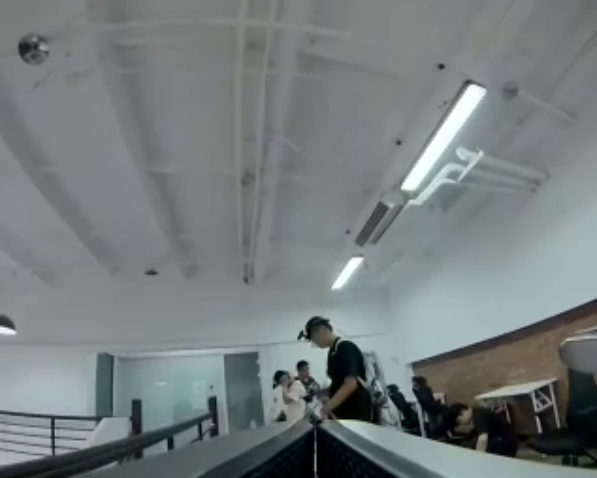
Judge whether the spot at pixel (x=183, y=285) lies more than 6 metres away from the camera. nope
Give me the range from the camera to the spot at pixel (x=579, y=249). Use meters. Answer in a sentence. Its depth is about 1.98 metres.
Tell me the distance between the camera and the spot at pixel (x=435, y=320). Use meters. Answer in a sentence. It's 4.04 metres away.
